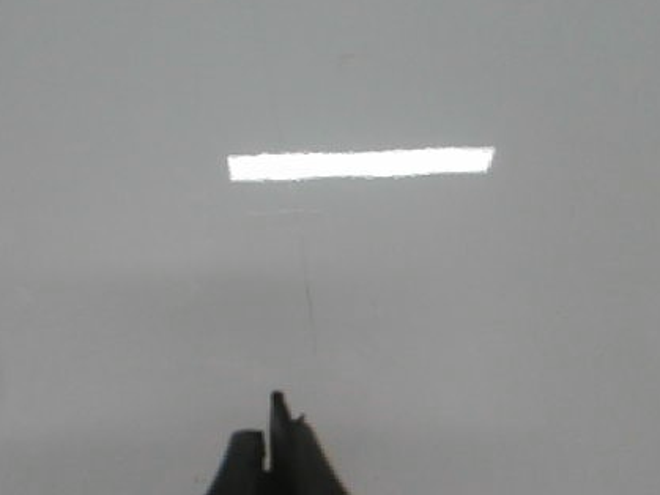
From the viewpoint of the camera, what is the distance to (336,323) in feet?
1.031

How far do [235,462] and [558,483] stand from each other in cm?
25.7

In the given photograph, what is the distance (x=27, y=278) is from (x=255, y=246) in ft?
0.310

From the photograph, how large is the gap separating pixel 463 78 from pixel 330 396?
5.38 inches

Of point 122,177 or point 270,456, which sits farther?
point 122,177

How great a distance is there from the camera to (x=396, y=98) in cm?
31.0

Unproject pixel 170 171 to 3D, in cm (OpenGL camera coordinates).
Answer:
(-6.4, 3.1, -30.7)

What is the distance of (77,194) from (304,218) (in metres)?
0.092

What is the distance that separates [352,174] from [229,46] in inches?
2.73

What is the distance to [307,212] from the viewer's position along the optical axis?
0.311 m

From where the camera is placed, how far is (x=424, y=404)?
0.318m

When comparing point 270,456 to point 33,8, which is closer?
point 270,456

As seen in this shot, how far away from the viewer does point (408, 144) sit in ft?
1.021

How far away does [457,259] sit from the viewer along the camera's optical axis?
31.5 cm

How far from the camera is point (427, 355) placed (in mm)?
317

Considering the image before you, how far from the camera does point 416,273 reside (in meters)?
0.315

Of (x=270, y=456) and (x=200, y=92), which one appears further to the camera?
(x=200, y=92)

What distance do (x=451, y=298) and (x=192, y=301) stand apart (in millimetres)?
104

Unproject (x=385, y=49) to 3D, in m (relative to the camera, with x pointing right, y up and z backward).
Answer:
(0.021, 0.077, -0.308)

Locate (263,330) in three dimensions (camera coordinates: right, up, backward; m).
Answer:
(-0.027, -0.034, -0.313)

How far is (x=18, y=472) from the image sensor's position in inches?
12.34
